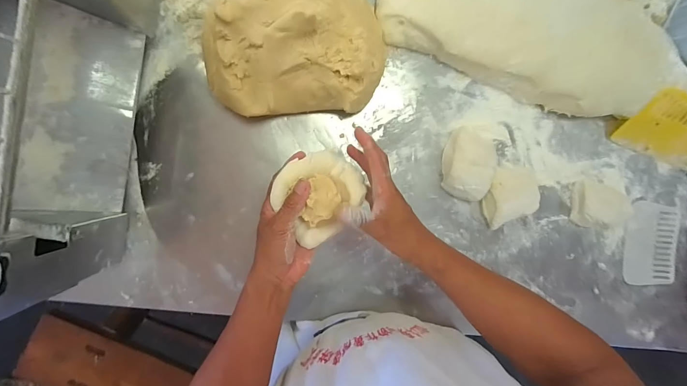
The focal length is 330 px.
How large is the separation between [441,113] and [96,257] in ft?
1.950

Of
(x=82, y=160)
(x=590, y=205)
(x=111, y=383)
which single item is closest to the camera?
(x=82, y=160)

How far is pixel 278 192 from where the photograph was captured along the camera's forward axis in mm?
421

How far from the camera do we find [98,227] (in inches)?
18.16

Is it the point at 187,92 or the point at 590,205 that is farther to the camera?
the point at 590,205

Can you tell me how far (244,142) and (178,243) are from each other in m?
0.208

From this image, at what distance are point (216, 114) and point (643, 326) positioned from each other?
36.49 inches

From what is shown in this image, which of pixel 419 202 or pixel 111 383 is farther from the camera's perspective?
pixel 111 383

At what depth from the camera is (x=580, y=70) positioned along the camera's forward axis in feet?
1.902

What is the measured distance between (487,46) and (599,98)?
230 millimetres

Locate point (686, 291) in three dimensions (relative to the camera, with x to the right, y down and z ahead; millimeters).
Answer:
(709, 204, 687)

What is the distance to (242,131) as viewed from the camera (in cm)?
56.6

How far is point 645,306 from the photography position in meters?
0.675

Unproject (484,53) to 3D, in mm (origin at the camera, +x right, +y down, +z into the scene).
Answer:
(241, -239, 562)

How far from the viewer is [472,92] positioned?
608 millimetres

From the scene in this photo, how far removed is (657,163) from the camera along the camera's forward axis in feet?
2.150

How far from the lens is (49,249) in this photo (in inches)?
14.90

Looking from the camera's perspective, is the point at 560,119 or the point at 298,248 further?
the point at 560,119

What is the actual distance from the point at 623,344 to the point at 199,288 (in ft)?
2.724

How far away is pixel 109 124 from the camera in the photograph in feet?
1.611

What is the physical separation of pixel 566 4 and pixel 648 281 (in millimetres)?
562

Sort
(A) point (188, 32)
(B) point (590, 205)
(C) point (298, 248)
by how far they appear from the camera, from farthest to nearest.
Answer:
(B) point (590, 205)
(A) point (188, 32)
(C) point (298, 248)

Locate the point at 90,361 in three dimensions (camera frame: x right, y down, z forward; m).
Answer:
(-0.552, 0.367, 0.729)
